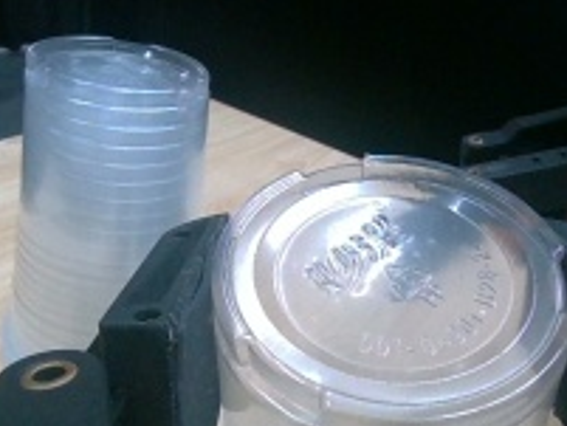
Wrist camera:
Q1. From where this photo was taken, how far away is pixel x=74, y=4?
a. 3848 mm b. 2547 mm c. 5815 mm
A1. b.

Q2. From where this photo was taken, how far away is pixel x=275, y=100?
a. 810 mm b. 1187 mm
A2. b.

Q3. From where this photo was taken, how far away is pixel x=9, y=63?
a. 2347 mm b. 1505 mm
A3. a.

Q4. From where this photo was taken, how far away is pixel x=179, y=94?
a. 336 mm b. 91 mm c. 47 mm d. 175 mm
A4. d.

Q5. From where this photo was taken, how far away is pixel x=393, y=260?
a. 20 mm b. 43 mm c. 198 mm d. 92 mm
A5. d.

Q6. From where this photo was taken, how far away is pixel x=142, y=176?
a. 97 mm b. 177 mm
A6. b.

